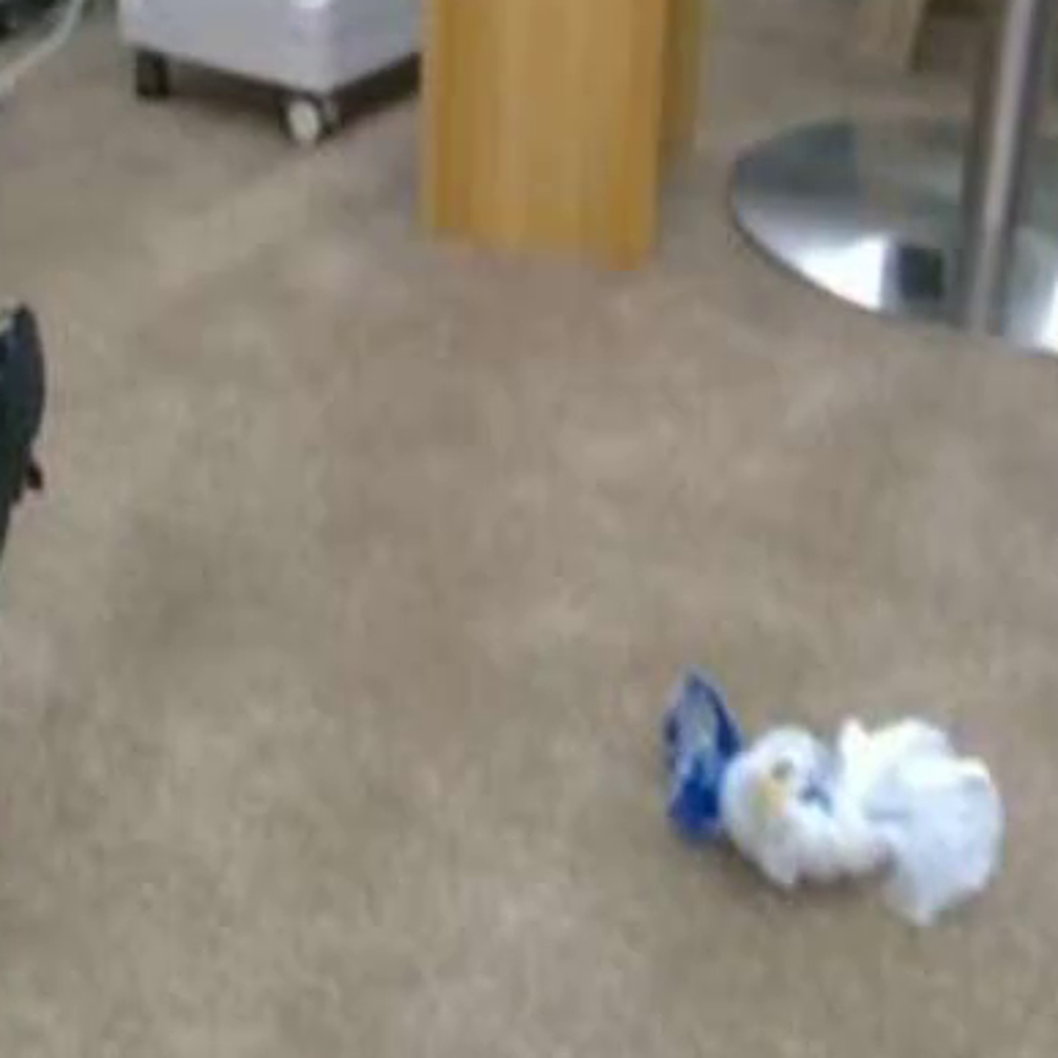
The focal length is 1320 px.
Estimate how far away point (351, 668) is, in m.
0.843
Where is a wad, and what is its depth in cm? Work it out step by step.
Position in the image: (848, 794)
Edge pixels: (670, 753), (1002, 845)
Apparent size = √((1002 − 670)² + (845 − 753)²) = 345 px
Physical size ≈ 17.7 cm
Distance from the camera = focal length × physical size ÷ apparent size = 1320 × 17.7 ÷ 345 = 67.7 cm
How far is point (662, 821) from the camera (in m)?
0.749
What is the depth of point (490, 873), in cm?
71.1
